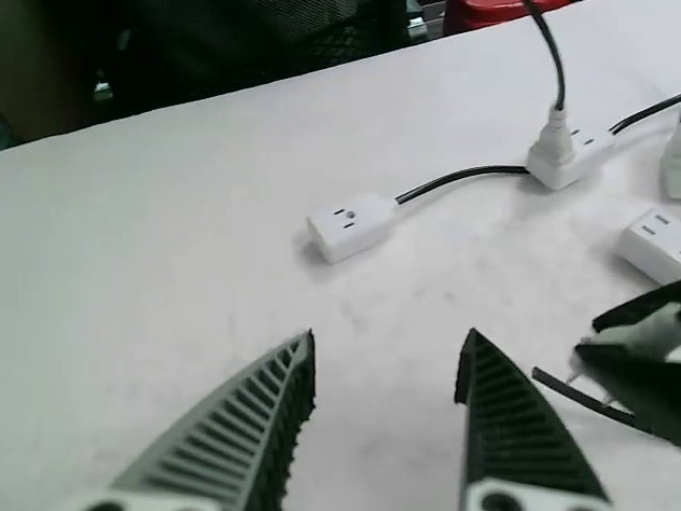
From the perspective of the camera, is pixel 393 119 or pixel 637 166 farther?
pixel 393 119

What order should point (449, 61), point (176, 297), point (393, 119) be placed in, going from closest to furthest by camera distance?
point (176, 297)
point (393, 119)
point (449, 61)

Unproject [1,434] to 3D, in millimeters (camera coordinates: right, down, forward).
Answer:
(-184, 98, 264)

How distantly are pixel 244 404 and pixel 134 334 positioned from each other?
0.222 metres

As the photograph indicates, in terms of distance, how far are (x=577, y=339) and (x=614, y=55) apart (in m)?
0.295

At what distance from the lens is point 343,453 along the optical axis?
232 millimetres

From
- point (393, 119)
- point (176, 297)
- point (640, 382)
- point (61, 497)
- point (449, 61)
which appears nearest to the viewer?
point (640, 382)

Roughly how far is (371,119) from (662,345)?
30.5 centimetres

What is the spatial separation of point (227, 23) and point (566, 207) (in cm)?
50.5

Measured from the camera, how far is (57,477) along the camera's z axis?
24.4 centimetres

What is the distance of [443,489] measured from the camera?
0.707ft

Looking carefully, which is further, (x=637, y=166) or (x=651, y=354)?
(x=637, y=166)

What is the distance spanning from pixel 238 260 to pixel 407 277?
111 mm

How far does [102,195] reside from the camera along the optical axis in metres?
0.379

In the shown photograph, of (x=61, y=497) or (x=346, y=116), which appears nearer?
(x=61, y=497)

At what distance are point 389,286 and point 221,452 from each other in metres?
0.211

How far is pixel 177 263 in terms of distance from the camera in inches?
12.82

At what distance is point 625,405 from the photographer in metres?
0.131

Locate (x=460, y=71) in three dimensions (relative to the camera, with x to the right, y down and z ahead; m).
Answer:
(0.106, -0.161, 0.430)

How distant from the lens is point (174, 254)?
33.1cm

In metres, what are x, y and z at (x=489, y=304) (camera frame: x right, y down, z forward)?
(0.084, 0.028, 0.274)

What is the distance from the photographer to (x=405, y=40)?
70.3 centimetres

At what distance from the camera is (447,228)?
0.315m
